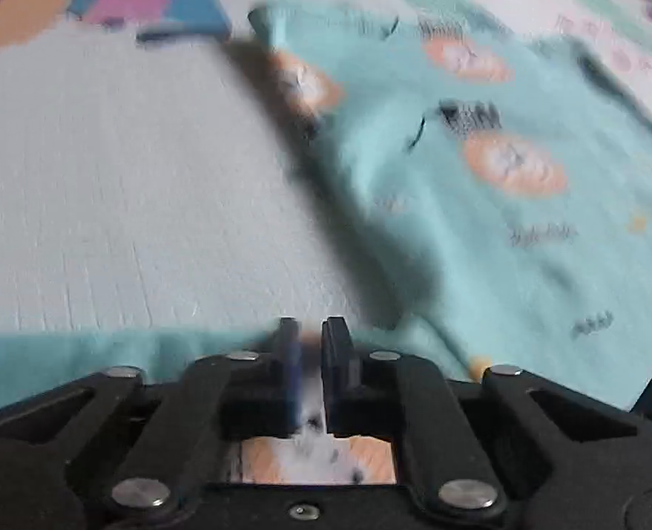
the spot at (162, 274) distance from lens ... 19.3 centimetres
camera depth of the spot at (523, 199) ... 27.5 centimetres
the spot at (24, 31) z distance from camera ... 26.7 centimetres
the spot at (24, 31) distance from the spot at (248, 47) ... 13.8 centimetres
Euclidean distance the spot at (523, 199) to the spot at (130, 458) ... 25.2 centimetres
